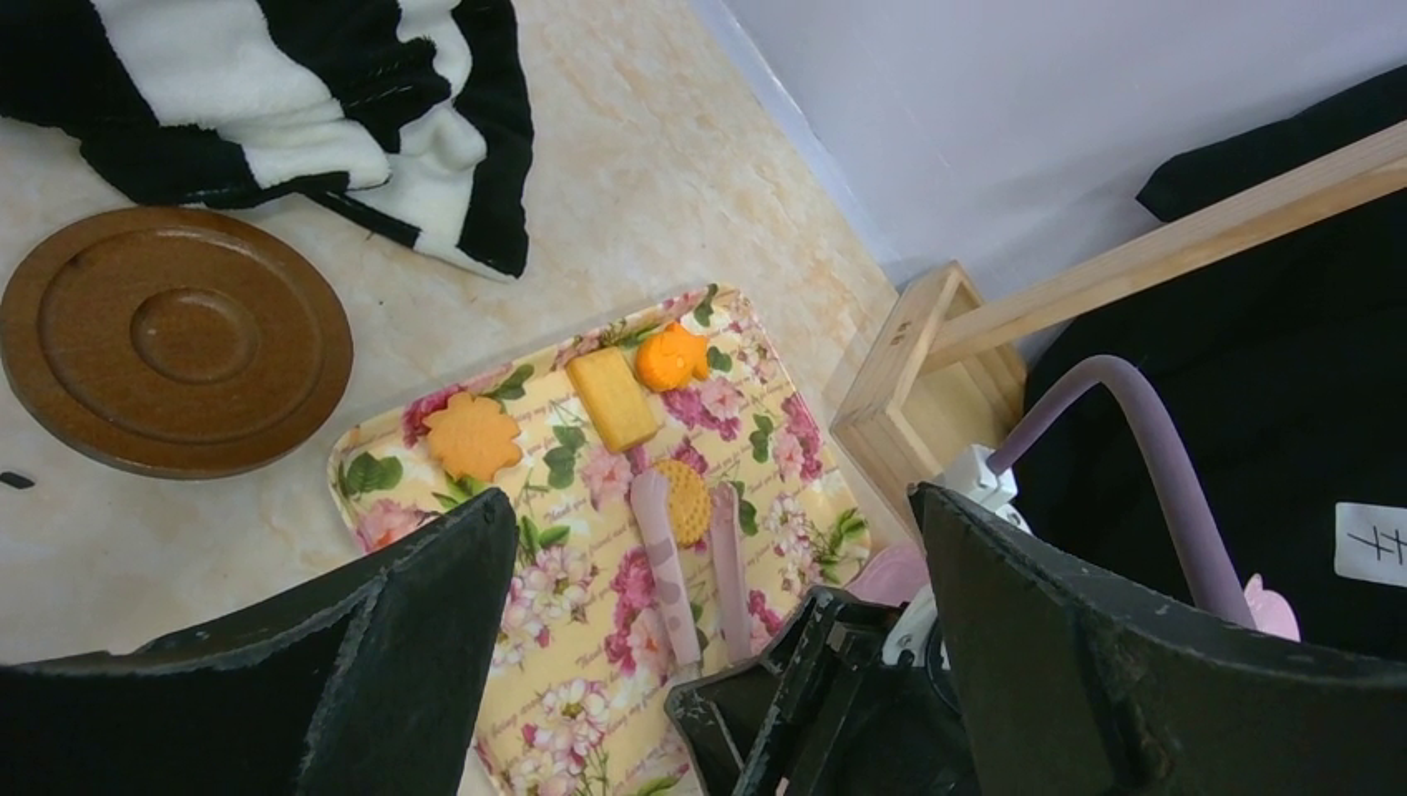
Prompt: Please work out how wide the orange flower pastry @ (472,435) is.
Response: Roughly 1.5 inches

Prompt: What gripper opening do I need for the small orange pastry @ (672,355)?
Response: Roughly 1.3 inches

Prompt: Between the yellow bar @ (611,400) and the brown saucer @ (173,340), which is nearer the lens?
Response: The brown saucer

Prompt: The small orange pastry @ (672,355) — depth?
Response: Roughly 16.6 inches

Prompt: Estimate the true distance between the yellow bar @ (611,400) and the brown saucer @ (173,340).
Response: Roughly 7.6 inches

